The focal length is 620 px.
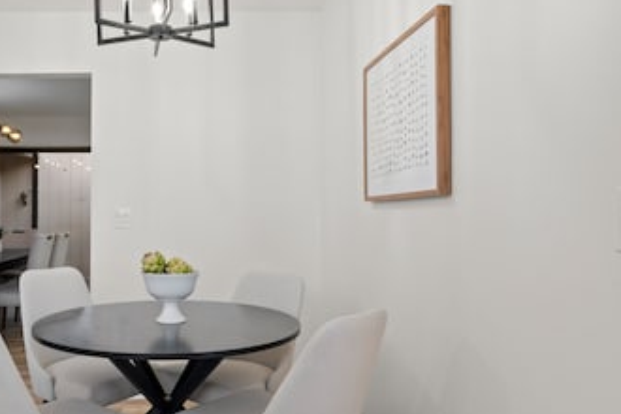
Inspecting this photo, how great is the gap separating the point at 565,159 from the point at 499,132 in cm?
32

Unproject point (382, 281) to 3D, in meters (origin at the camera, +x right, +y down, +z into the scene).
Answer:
(0.30, 0.32, 2.77)

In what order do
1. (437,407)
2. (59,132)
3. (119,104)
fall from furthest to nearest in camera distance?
1. (59,132)
2. (119,104)
3. (437,407)

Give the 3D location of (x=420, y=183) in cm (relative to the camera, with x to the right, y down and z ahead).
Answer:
(37, -8, 228)

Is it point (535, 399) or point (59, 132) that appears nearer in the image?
point (535, 399)

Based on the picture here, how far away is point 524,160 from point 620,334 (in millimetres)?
509

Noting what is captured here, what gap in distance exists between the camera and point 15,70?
367 centimetres

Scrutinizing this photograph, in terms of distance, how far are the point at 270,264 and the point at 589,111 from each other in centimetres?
273

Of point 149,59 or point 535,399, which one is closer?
point 535,399

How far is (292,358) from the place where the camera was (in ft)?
9.44

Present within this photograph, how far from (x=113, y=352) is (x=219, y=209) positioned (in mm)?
2225

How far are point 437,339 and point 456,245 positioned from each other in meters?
0.35

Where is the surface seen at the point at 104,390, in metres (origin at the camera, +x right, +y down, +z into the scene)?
(-0.82, 0.73, 2.36)

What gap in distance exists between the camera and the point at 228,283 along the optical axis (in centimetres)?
390

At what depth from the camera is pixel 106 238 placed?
376cm

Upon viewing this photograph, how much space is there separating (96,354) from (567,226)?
1.25 m

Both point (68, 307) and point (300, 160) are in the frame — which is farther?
point (300, 160)

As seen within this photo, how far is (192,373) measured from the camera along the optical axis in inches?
83.5

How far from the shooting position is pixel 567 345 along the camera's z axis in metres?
1.48

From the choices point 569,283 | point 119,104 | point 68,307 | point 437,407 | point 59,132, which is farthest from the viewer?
point 59,132

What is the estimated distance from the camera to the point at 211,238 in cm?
389

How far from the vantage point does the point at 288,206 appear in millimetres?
3976

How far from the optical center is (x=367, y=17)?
303 cm
